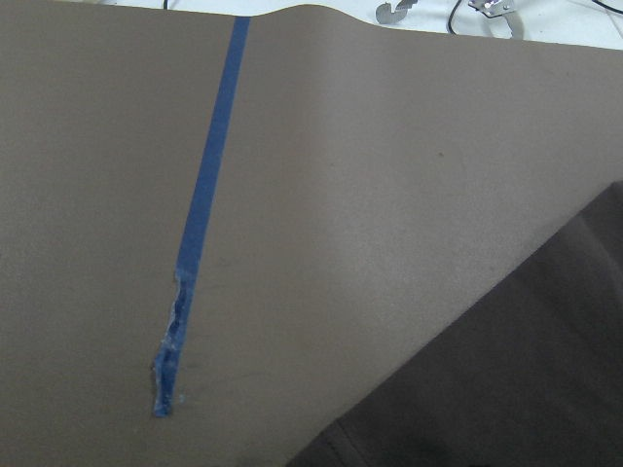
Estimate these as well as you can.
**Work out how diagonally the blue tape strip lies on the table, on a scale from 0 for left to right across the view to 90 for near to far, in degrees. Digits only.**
88

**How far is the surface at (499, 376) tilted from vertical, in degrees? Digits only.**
90

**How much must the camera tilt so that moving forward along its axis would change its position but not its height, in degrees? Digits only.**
56

